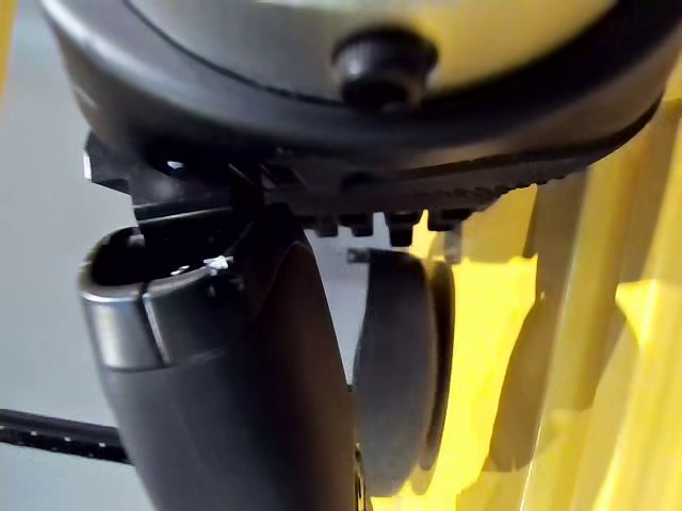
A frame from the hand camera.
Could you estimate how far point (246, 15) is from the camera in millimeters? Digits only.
48

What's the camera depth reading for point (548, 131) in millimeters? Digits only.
63

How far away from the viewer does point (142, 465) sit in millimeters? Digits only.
62

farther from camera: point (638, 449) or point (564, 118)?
point (638, 449)

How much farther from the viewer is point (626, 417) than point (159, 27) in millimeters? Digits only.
62

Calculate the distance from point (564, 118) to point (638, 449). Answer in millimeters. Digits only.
115

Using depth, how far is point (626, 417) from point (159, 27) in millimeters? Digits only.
168

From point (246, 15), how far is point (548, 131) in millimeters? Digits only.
57

